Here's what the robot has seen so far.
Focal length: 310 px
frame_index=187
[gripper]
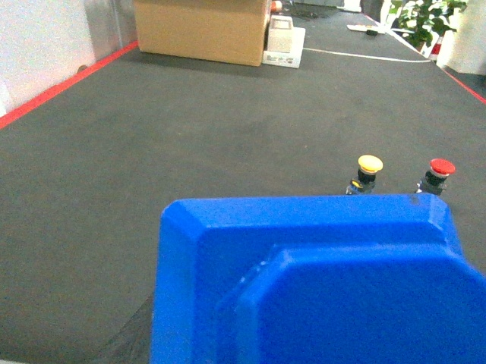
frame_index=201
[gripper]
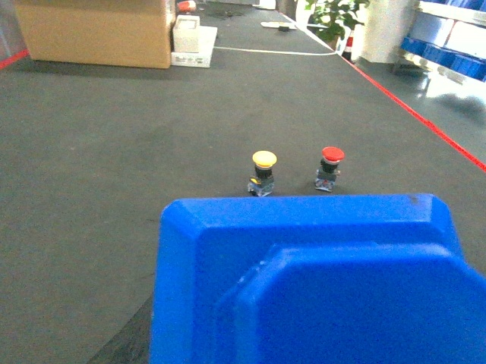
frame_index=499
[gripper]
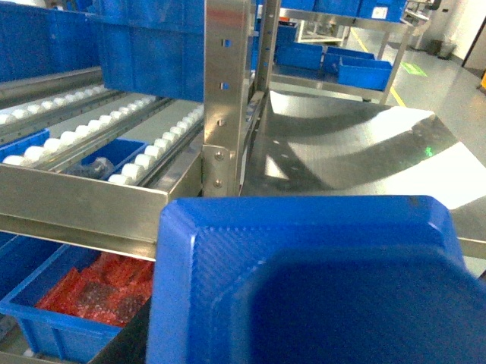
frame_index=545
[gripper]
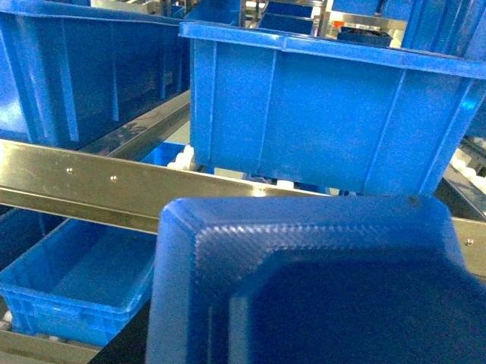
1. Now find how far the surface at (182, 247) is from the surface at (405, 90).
Approximately 0.334 meters.
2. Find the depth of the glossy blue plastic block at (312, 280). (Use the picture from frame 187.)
Estimated at 0.052 meters.
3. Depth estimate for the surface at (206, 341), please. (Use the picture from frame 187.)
0.064 meters.
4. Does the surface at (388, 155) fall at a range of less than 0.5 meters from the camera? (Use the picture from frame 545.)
yes
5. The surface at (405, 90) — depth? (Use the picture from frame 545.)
Estimated at 0.325 meters.
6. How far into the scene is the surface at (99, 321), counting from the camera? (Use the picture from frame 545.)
The depth is 0.651 meters.
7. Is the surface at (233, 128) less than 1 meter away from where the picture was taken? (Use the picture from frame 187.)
yes
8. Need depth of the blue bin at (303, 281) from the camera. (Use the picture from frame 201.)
0.053 meters.
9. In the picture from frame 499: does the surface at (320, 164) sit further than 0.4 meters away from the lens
yes
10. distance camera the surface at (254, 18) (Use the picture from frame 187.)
About 1.035 meters from the camera.
